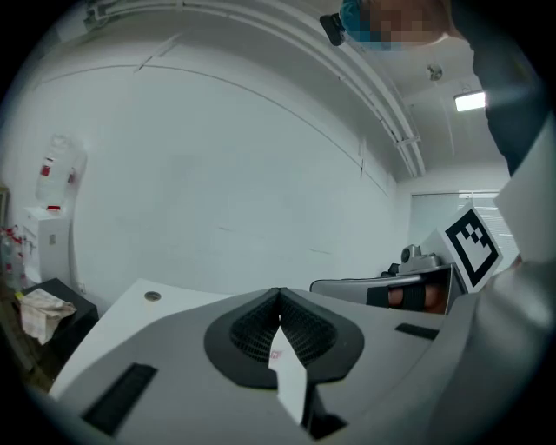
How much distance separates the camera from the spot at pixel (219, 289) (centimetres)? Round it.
about 76 centimetres

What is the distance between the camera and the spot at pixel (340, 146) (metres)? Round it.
about 1.19 metres

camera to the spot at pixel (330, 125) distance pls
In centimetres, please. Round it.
about 116 centimetres

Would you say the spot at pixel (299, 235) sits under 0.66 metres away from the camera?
no

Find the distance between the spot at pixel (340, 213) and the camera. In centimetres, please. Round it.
about 121 centimetres

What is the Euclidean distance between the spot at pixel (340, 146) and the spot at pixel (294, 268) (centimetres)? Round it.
about 128 centimetres

